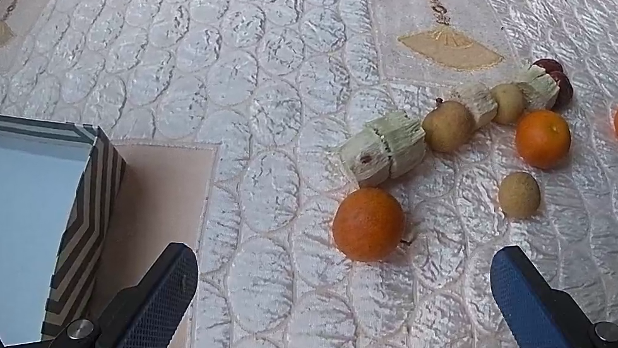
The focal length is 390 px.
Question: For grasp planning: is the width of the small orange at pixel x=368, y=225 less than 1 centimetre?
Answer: no

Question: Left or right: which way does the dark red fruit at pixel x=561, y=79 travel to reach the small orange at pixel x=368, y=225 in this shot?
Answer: left

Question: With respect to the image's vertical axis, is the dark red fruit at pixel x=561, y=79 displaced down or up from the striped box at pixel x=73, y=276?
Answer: up

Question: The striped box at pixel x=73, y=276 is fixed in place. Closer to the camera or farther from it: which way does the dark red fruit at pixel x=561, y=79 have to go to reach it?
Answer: closer

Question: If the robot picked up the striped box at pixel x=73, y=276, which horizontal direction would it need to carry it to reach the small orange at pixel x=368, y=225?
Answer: right

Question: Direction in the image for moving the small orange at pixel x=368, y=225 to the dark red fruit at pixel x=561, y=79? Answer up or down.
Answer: up

